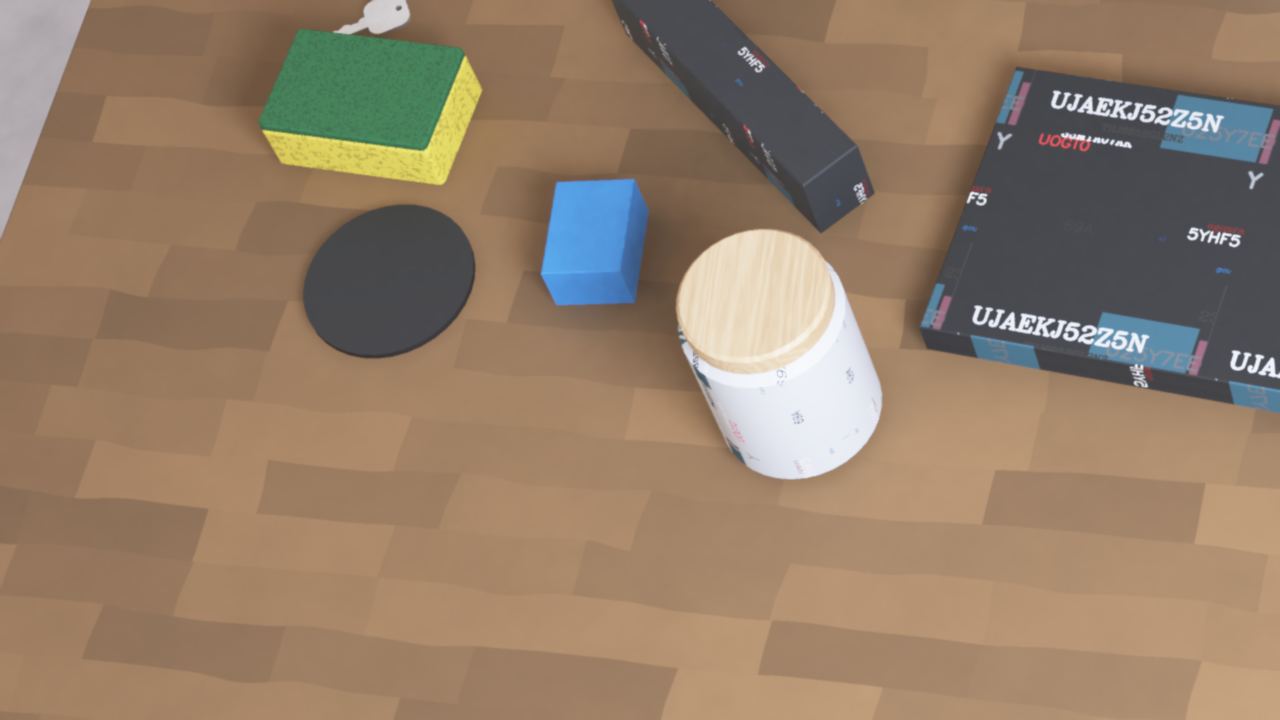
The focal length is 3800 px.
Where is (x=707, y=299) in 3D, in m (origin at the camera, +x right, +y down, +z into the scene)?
(0.034, -0.030, 1.886)

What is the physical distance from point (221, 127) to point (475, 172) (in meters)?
0.165

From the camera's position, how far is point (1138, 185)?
1.971 m

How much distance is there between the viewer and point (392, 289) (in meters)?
2.082

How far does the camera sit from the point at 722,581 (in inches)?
76.20

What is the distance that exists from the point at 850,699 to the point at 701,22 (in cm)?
40.6

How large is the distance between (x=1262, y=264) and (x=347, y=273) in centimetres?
50.6

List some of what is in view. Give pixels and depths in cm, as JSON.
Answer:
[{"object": "block", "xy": [595, 242], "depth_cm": 202.8}, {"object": "key", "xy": [381, 18], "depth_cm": 218.9}]

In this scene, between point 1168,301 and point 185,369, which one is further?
point 185,369

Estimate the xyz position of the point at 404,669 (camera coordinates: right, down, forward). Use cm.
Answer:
(-12.1, 15.9, 195.6)

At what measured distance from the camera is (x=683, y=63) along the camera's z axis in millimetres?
2059

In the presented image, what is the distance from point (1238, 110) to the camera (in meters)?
1.980

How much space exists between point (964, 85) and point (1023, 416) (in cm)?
21.5

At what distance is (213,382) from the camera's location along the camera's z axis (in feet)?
6.841

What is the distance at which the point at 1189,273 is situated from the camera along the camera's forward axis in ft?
6.347

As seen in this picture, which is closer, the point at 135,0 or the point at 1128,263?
the point at 1128,263

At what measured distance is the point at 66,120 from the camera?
2.213 meters

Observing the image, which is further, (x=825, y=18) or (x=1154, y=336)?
(x=825, y=18)
